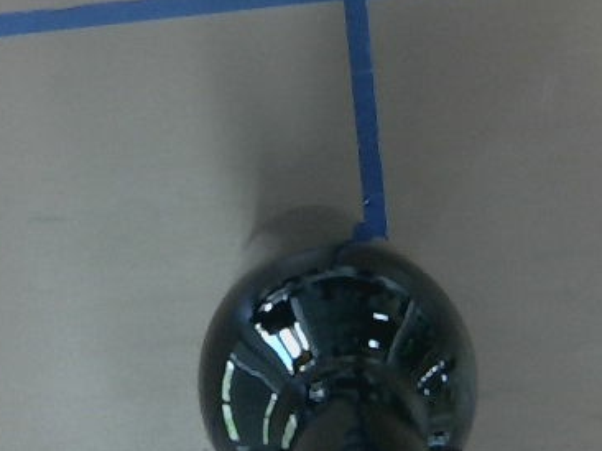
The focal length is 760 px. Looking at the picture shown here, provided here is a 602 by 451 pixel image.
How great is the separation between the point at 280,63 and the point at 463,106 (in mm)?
83

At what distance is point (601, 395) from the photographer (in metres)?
0.36

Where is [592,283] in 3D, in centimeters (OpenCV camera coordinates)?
(13.4, 2.7, 35.1)

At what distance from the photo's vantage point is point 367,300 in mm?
185

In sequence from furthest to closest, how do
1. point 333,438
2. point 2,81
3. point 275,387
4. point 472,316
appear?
point 472,316 > point 2,81 > point 275,387 > point 333,438

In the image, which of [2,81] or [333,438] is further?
[2,81]

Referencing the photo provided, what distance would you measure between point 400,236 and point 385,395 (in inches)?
7.34

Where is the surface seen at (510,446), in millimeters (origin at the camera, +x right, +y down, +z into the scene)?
(98, 104, 358)

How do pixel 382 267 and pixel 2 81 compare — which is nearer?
pixel 382 267

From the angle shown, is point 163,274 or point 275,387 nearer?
point 275,387

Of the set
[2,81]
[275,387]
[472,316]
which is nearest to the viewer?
[275,387]

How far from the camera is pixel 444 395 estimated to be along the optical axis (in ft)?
0.61

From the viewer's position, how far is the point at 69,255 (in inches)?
13.34

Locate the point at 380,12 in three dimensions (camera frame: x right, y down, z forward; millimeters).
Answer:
(35, -93, 333)

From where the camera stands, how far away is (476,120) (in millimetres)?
340

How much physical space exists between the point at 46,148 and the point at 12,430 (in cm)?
12.9

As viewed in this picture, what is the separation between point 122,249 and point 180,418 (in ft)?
0.27

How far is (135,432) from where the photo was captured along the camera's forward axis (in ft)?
1.15

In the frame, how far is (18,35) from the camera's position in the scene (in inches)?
12.88

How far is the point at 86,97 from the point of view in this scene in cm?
33.1

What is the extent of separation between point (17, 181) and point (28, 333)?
0.07m

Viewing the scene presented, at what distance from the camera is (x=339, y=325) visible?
0.590 ft

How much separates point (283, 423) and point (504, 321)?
20.7cm
